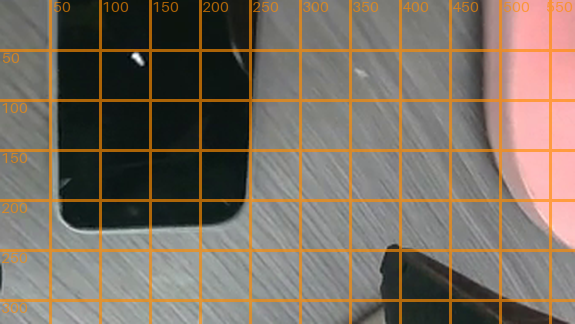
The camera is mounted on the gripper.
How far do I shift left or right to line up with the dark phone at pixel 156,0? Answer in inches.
0.4 in to the left.
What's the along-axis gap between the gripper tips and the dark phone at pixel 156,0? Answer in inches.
4.1 in.
